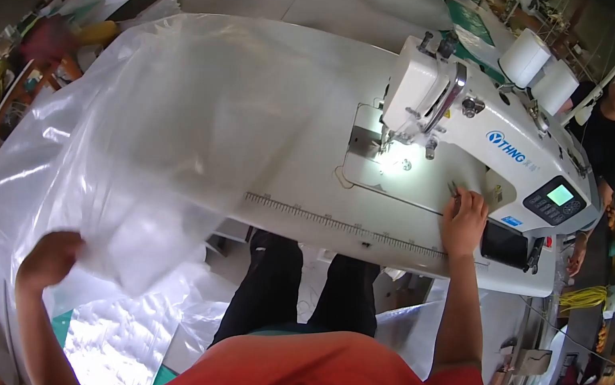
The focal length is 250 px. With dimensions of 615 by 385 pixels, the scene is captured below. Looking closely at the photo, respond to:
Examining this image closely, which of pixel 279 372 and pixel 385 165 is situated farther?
pixel 385 165

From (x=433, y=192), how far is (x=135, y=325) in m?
1.187

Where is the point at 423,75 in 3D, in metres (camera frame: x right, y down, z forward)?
(0.128, -0.125, 0.226)

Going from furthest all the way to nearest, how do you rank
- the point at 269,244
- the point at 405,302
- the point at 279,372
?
the point at 405,302 > the point at 269,244 > the point at 279,372

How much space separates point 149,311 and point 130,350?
231mm

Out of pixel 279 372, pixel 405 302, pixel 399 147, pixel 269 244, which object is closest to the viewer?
pixel 279 372

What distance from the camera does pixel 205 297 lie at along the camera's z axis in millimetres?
857

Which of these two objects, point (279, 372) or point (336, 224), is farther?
point (336, 224)

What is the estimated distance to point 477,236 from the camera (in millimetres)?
353

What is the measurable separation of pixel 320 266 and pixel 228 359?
801 millimetres

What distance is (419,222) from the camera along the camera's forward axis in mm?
394

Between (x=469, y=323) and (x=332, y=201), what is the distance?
0.308m

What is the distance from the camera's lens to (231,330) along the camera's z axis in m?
0.473

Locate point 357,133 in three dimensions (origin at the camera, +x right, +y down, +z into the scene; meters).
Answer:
(0.093, -0.108, 0.442)

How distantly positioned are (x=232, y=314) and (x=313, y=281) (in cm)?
55.9

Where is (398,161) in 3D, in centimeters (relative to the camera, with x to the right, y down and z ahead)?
(16.7, -5.5, 43.0)

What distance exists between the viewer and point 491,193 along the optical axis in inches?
15.44

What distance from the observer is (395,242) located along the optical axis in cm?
38.1

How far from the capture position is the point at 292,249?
57.6 centimetres

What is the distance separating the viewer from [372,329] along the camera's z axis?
1.616ft

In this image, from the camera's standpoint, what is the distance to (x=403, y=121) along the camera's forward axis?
30.4 centimetres

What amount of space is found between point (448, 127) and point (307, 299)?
0.894 m

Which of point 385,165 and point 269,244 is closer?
point 385,165
